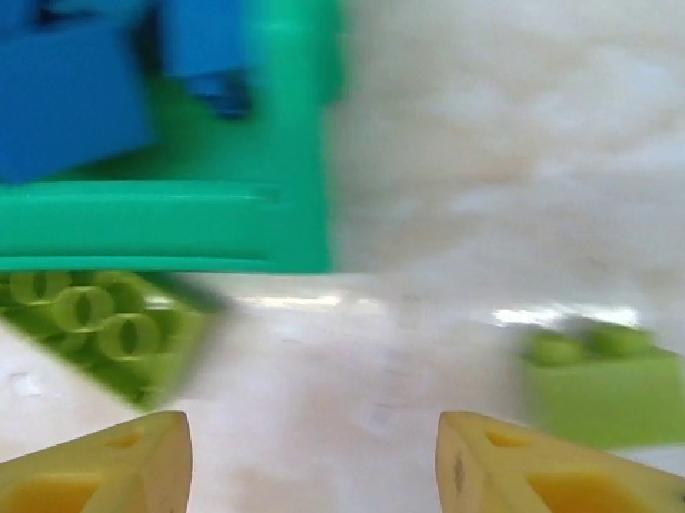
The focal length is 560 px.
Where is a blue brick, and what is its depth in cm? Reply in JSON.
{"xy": [47, 103], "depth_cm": 13.4}
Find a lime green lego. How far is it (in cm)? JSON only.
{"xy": [604, 389], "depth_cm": 12.8}
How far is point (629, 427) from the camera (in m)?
0.127
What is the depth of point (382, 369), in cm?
16.3
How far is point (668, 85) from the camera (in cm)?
15.7
